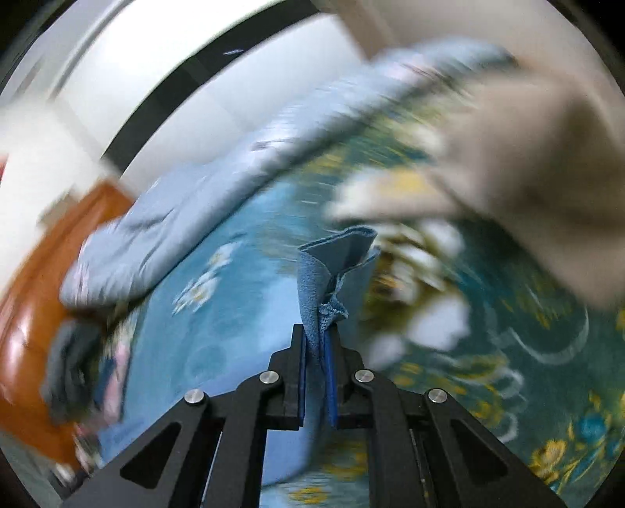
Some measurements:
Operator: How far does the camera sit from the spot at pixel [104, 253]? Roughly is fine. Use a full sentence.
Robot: The camera sees the spot at pixel [104, 253] at a depth of 716 millimeters.
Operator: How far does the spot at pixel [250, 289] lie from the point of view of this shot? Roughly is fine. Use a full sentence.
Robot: The spot at pixel [250, 289] is at a depth of 341 millimeters.
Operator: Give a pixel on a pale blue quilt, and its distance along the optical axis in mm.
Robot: [219, 187], 602 millimeters
